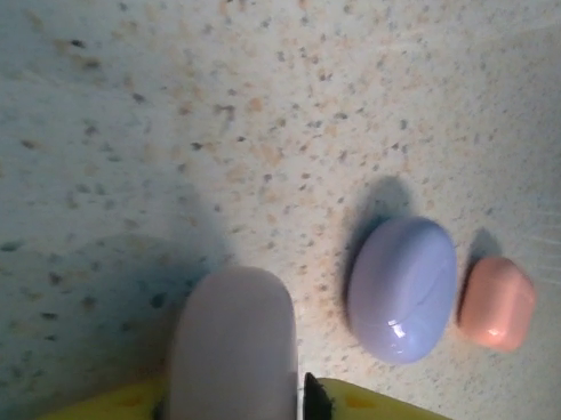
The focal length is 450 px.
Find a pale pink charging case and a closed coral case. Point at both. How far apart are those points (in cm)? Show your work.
Pale pink charging case: at (232, 386), depth ≈ 7.0 cm
Closed coral case: at (496, 303), depth ≈ 20.5 cm
Offset across the image ≈ 12.1 cm
Depth offset = 20.5 − 7.0 = 13.5 cm
Straight-line distance = √(offset across the image² + depth offset²) = √(12.1² + 13.5²) = 18.1 cm
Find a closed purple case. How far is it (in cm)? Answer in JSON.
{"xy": [401, 289], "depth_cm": 13.0}
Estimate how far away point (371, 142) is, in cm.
14.3
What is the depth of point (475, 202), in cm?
21.4
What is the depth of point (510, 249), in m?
0.266
